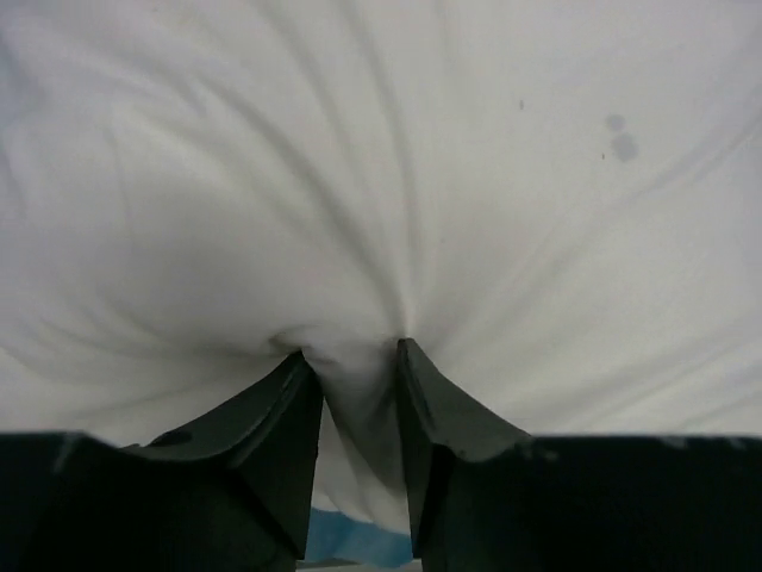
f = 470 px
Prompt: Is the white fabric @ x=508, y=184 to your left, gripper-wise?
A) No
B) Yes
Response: A) No

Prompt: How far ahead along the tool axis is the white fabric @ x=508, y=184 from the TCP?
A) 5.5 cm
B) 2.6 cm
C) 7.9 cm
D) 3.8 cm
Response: D) 3.8 cm

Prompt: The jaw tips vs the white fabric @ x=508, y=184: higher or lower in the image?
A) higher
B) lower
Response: B) lower

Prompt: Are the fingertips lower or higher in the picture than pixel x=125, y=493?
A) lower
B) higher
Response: B) higher

